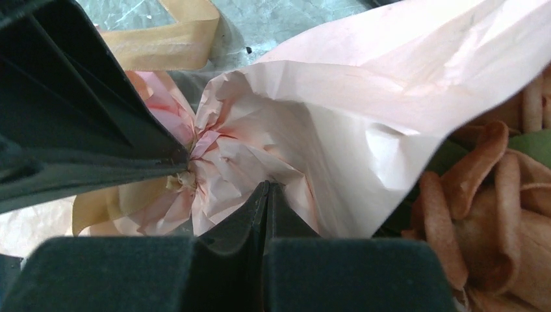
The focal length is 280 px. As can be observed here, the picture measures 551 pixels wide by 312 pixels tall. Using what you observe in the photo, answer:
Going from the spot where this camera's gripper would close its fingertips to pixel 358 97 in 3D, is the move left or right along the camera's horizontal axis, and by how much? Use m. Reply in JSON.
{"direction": "right", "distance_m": 0.031}

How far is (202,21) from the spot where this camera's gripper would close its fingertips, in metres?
0.108

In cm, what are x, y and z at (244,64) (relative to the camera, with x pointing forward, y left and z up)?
(16.6, 2.1, 5.3)

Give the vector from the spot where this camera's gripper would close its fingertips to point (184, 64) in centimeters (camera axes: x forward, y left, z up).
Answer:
(1.5, 5.1, 7.2)

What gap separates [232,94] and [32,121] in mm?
71

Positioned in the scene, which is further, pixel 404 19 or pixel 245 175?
pixel 245 175

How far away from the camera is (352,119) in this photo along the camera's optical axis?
3.38 inches

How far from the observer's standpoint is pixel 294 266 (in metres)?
0.031

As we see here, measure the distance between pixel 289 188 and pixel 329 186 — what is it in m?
0.036

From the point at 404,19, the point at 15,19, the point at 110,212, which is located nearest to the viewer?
the point at 15,19

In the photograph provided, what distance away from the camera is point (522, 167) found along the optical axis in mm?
88

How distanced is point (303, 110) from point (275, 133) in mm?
31

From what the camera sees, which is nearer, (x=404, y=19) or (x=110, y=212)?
(x=404, y=19)

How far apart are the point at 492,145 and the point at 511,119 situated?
0.073 ft

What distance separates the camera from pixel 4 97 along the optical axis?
0.240ft

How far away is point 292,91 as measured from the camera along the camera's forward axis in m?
0.099

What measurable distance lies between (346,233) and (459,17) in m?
0.082

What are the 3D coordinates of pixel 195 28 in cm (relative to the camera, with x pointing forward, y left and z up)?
(16.5, 5.0, 7.4)

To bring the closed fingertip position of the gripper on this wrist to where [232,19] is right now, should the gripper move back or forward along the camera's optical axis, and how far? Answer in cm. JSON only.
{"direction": "forward", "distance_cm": 2.0}

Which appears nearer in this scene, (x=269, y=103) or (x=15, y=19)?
(x=15, y=19)

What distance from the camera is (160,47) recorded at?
16.3 cm

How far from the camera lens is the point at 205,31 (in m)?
0.167

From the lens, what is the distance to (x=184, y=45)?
0.538 ft

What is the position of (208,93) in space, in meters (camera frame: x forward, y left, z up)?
(0.134, 0.034, 0.029)

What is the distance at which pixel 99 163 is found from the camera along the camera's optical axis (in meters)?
0.086

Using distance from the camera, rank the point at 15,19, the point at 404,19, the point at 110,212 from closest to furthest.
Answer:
the point at 15,19 → the point at 404,19 → the point at 110,212
